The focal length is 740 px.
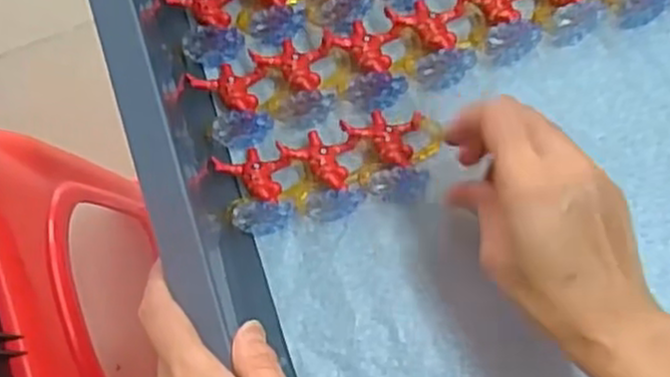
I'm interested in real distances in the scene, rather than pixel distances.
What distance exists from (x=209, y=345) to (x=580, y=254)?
0.169m

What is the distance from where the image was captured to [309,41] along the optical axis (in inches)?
18.65

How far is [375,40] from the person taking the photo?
459 millimetres

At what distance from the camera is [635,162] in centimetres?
45.5

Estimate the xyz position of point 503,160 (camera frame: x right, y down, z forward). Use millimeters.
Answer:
(76, -11, 351)

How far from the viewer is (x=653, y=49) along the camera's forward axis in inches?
18.66

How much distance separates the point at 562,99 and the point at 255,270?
0.685 feet

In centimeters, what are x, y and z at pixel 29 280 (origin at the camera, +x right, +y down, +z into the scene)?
(-19.8, 6.0, 46.3)

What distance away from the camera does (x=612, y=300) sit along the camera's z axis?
1.093ft

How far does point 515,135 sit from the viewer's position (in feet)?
1.157

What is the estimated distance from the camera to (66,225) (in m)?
0.541

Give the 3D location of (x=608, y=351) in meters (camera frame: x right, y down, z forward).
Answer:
(0.118, 0.072, 0.323)

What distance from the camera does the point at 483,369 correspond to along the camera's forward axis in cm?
42.7

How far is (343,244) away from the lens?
0.444 m

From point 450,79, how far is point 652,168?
0.129 metres
